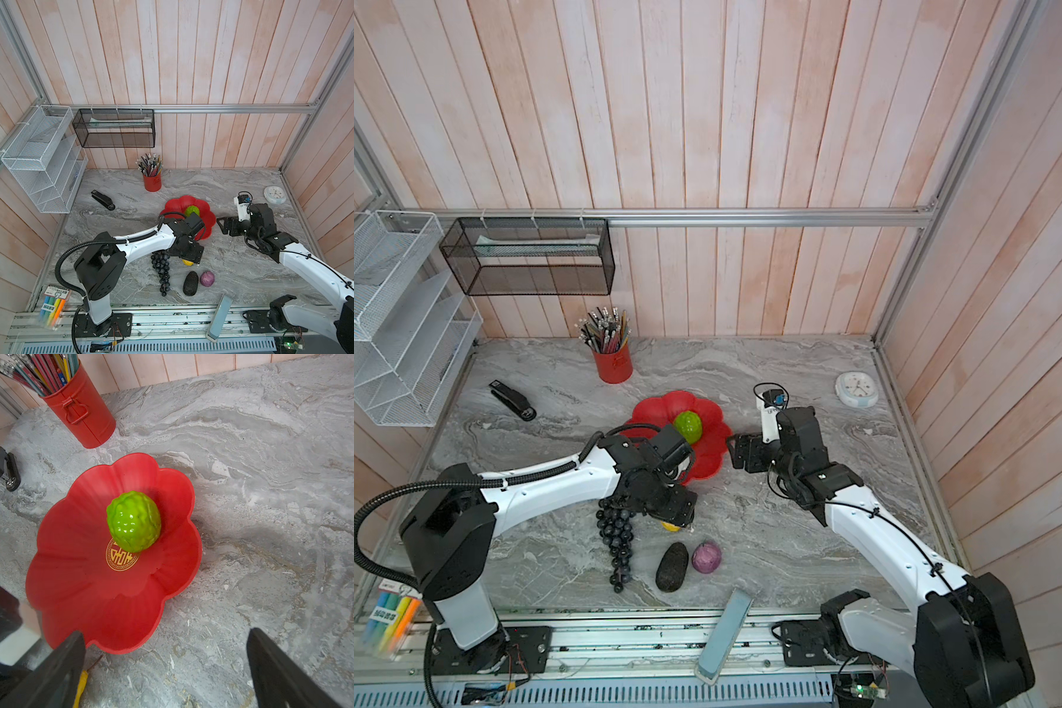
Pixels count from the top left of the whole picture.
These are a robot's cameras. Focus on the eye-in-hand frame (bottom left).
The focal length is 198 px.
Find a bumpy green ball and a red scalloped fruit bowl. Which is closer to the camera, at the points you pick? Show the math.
Bumpy green ball: at (133, 521), depth ≈ 23.4 cm
Red scalloped fruit bowl: at (71, 593), depth ≈ 27.9 cm
Compare the depths: 23.4 < 27.9
Closer to the camera: bumpy green ball
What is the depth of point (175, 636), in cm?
22.8
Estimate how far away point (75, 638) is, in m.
0.086
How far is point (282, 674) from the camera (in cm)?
6.8
